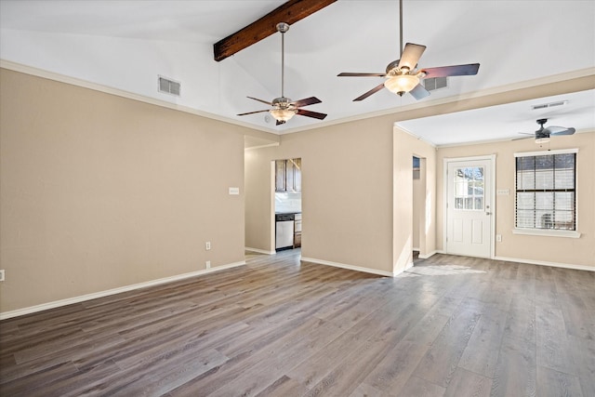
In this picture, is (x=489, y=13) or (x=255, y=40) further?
(x=255, y=40)

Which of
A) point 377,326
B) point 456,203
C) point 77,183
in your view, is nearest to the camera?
point 377,326

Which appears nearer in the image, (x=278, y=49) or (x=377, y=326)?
(x=377, y=326)

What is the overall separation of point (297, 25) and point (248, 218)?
167 inches

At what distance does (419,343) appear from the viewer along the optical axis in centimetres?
259

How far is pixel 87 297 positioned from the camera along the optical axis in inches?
142

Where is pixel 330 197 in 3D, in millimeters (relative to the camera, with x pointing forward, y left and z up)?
(5469, -616, 17)

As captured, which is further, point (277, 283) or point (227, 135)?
point (227, 135)

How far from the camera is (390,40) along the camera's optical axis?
3.97 metres

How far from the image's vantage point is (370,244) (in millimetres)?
4957

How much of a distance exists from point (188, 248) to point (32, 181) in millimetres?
2096

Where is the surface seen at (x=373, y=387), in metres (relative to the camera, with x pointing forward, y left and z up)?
(1.99, -0.52, -1.28)

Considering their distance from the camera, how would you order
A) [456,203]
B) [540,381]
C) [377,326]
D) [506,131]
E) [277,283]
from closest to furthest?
[540,381]
[377,326]
[277,283]
[506,131]
[456,203]

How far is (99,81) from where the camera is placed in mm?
3684

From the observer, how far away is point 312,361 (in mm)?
2311

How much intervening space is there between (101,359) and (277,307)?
172 cm

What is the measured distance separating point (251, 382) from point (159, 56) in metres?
4.35

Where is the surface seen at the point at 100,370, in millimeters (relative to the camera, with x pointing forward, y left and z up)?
(2182, 1463, -1280)

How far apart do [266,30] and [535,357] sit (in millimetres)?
4506

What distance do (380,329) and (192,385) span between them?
5.75 ft

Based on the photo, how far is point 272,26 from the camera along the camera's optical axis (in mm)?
3822

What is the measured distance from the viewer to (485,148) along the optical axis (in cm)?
609

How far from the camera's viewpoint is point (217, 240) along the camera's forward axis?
5.05 metres
